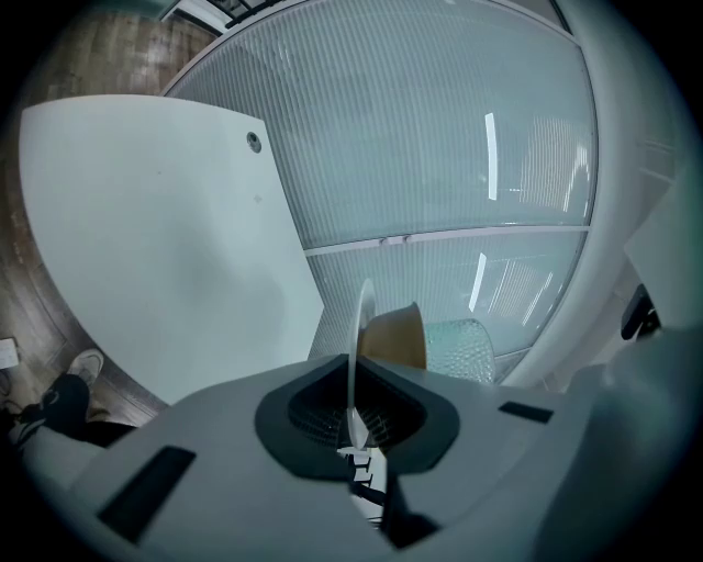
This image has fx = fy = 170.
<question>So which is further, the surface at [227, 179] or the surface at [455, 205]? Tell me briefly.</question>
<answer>The surface at [455, 205] lies farther out.</answer>
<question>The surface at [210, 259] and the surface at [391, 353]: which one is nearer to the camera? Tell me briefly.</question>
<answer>That would be the surface at [391, 353].</answer>
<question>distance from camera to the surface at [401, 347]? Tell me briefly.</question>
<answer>I'd estimate 10.5 centimetres.</answer>
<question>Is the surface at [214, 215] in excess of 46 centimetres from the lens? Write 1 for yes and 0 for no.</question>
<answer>0</answer>
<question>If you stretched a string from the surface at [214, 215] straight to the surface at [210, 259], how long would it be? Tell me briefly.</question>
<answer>They're about 8.9 centimetres apart.</answer>
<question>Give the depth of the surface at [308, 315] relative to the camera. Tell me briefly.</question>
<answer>Maybe 62.6 centimetres.</answer>
